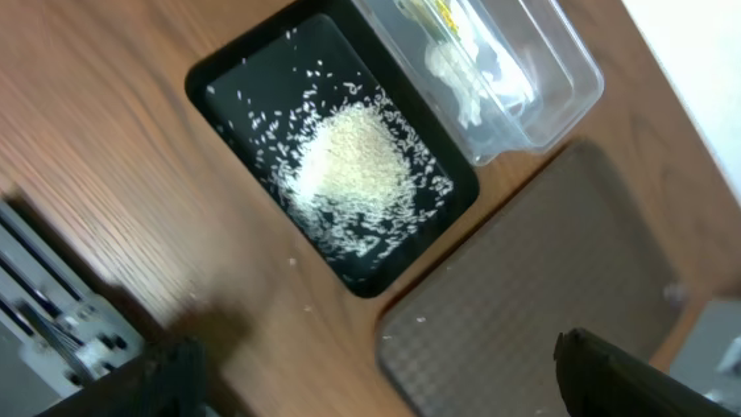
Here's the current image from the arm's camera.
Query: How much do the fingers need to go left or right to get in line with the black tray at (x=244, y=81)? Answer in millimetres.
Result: left 129mm
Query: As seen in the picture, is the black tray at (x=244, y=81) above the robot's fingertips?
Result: yes
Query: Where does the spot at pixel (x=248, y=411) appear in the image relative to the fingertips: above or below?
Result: below
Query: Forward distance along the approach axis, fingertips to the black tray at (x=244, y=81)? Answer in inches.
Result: approximately 13.8in
